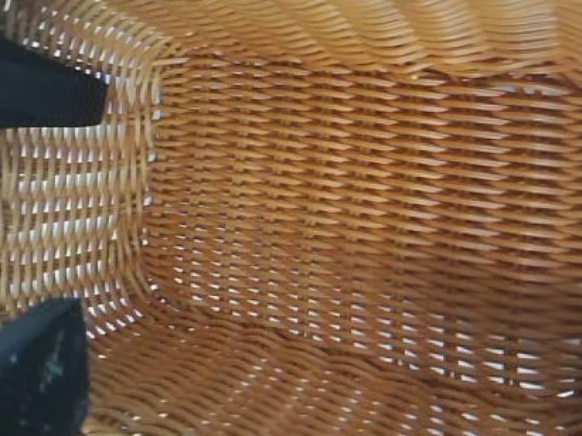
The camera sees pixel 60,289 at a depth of 32 centimeters.
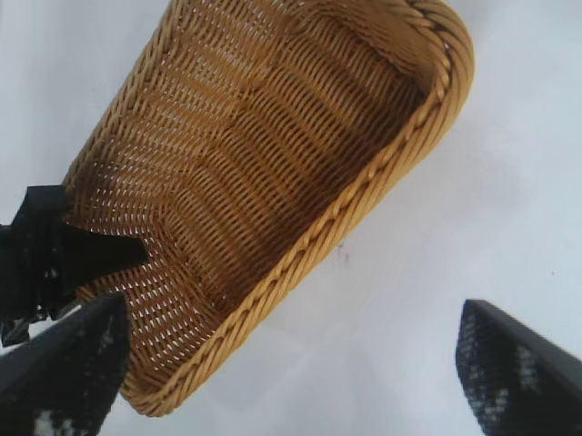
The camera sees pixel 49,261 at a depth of 28 centimeters.
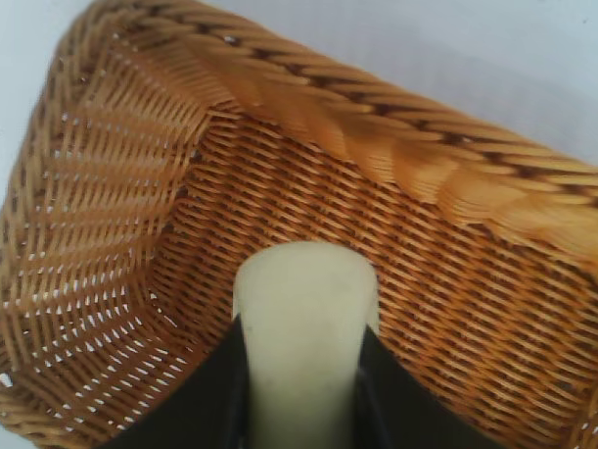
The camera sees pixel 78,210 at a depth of 23 centimeters.
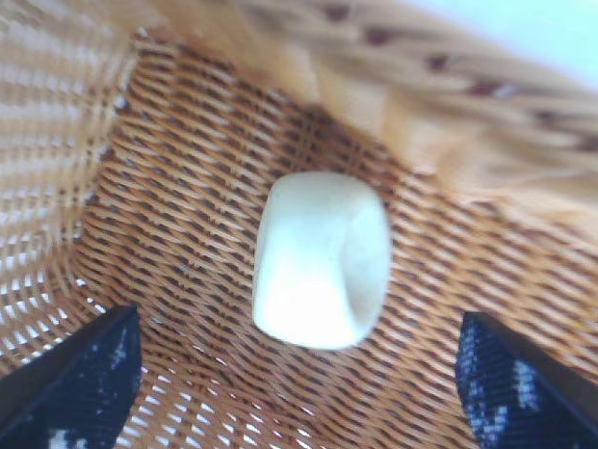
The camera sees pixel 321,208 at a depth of 16 centimeters.
